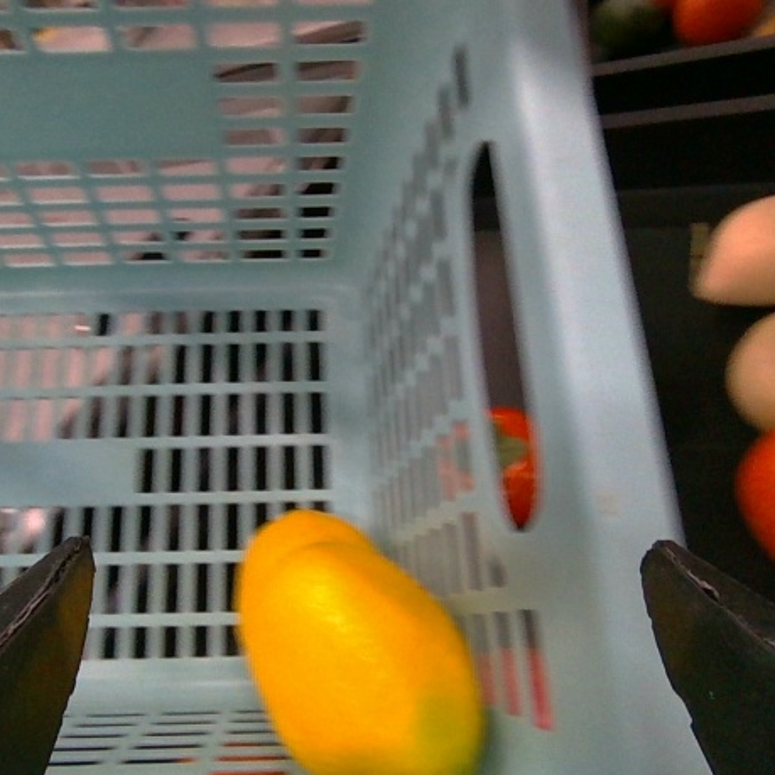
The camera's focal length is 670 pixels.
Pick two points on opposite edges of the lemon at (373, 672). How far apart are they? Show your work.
Real span ≈ 6.8 cm
Edge pixels: (263, 698), (468, 650)
Span in the image = √((468 − 263)² + (698 − 650)²) = 211 px
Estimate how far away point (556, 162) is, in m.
0.158
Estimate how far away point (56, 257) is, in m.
0.329
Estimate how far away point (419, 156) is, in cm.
23.6
